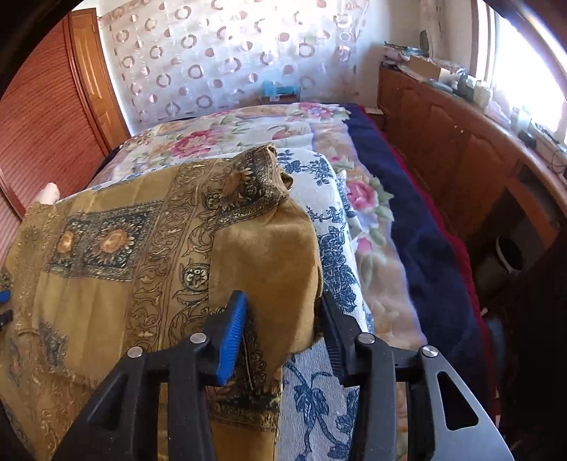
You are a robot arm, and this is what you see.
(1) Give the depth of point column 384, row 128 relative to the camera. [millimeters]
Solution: 1531 millimeters
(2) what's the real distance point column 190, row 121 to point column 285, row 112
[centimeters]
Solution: 58 centimeters
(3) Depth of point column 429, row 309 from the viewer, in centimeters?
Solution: 38 centimeters
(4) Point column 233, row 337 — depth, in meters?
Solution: 0.08 meters
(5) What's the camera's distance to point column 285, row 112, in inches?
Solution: 42 inches
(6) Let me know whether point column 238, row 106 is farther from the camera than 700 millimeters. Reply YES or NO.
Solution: YES
